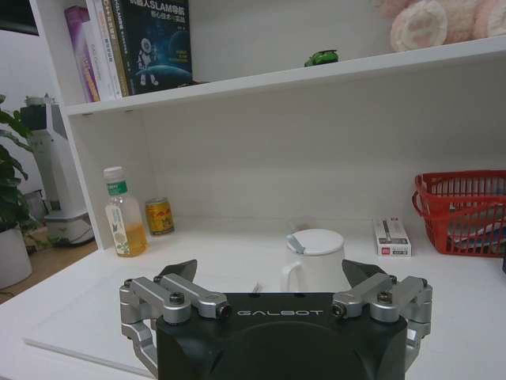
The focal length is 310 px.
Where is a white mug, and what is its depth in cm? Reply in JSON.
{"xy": [315, 251], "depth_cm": 42.5}
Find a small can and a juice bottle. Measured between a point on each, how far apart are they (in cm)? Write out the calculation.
Small can: pixel (159, 214), depth ≈ 79.2 cm
Juice bottle: pixel (122, 210), depth ≈ 67.6 cm
Difference in the image plane ≈ 4.9 cm
Depth difference = 79.2 - 67.6 = 11.6 cm
Straight-line distance = √(difference in the image plane² + depth difference²) = √(4.9² + 11.6²) = 12.6 cm
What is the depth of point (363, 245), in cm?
62.8
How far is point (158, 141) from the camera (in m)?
0.90
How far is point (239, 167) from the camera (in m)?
0.83
